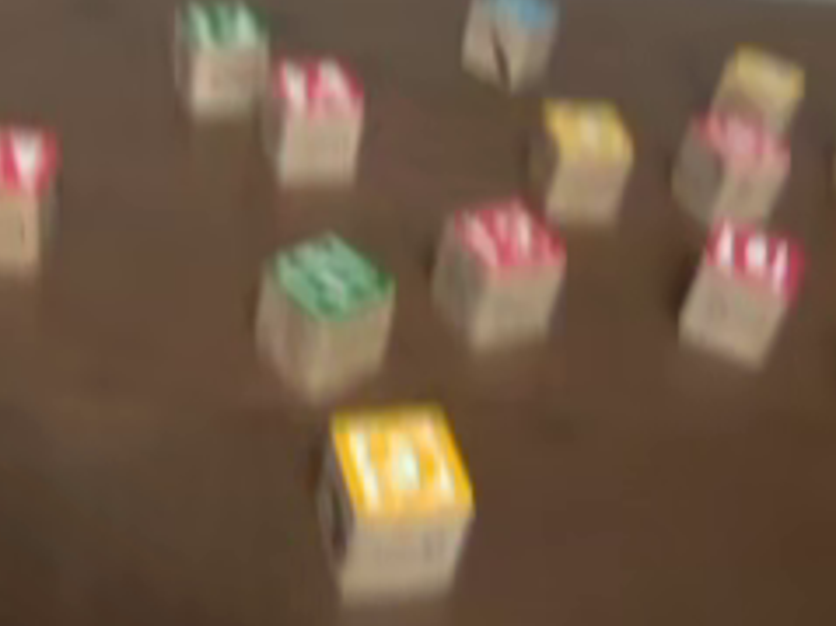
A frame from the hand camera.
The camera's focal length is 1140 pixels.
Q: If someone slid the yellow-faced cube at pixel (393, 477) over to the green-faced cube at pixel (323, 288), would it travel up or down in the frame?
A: up
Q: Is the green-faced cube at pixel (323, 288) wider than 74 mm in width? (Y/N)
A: N
